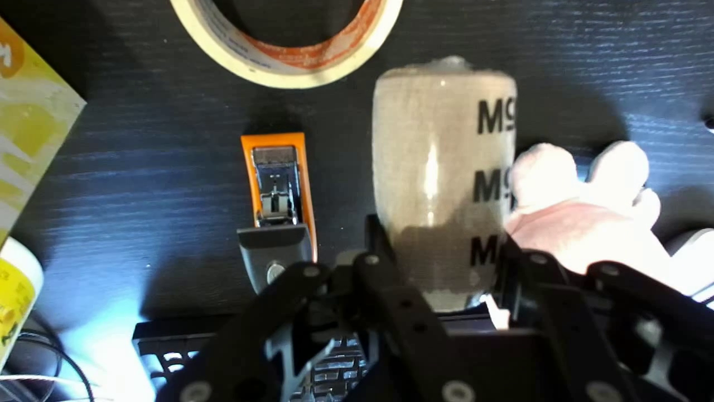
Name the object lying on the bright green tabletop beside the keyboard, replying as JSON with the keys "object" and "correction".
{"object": "stapler", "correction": "The tabletop is black, not bright green."}
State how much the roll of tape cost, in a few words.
Can't tell from the photo.
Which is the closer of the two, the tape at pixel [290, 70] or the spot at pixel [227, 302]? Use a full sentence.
The tape at pixel [290, 70] and the spot at pixel [227, 302] differ in depth, and the closer of them is the tape at pixel [290, 70].
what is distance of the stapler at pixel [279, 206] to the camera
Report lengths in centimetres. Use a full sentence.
In camera coordinates, the stapler at pixel [279, 206] has a depth of 21.2 cm.
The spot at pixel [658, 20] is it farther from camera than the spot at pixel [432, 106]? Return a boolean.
true
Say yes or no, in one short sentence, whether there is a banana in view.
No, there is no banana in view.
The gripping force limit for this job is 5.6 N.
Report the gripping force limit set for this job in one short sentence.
The gripping force limit is 5.6 N.
